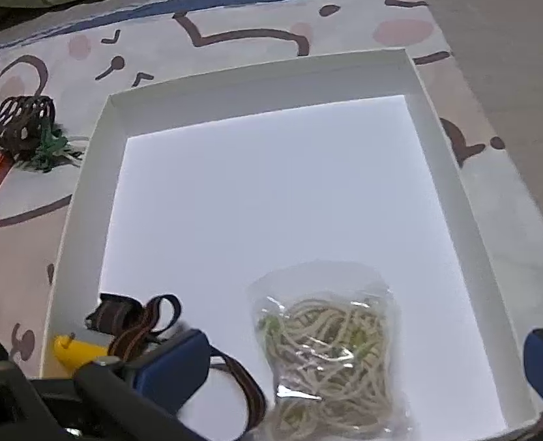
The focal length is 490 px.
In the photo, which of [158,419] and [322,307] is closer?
[158,419]

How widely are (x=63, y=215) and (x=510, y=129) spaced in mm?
400

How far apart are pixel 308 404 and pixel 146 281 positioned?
15.5 cm

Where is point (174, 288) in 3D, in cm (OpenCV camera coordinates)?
(-6.9, 4.7, 33.4)

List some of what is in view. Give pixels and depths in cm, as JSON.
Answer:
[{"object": "dark lattice holder", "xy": [21, 120], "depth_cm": 43.3}, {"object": "yellow headlamp", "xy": [79, 348], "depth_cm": 26.3}, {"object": "white box", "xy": [268, 205], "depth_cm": 36.5}]

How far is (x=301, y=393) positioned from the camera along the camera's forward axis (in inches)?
9.74

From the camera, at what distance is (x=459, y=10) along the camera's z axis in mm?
515

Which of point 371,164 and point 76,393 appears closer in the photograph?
point 76,393

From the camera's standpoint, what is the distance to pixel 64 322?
29.3 centimetres

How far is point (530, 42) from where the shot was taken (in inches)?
18.18

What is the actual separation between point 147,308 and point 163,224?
10.6cm

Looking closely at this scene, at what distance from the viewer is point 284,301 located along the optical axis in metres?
0.289

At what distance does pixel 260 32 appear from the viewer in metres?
0.501

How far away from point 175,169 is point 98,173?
6.7 centimetres

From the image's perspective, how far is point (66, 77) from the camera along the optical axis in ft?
1.672

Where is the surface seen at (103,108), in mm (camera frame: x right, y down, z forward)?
(-150, -95, 400)

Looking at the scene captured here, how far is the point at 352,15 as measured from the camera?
49.1 centimetres

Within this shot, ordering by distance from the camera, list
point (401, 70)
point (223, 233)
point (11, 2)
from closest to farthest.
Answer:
point (223, 233) < point (401, 70) < point (11, 2)
